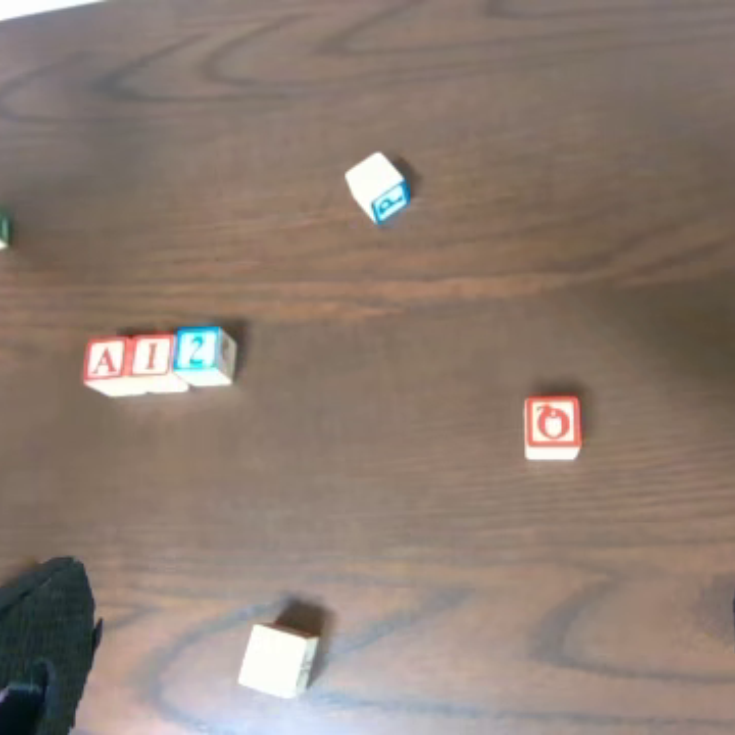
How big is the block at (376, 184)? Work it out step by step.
True size ≈ 4.0 cm
Opposite edges: (361, 163), (396, 212)
Apparent size = √((396 - 361)² + (212 - 163)²) = 60 px
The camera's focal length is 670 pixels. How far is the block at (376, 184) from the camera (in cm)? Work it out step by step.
Distance = focal length × true size / apparent size = 670 × 4.0 / 60 = 44.7 cm
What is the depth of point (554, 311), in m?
0.430
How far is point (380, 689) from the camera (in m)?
0.370
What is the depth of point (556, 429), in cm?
37.4
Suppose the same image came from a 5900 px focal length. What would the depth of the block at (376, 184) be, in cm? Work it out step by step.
Distance = focal length × true size / apparent size = 5900 × 4.0 / 60 = 393.3 cm
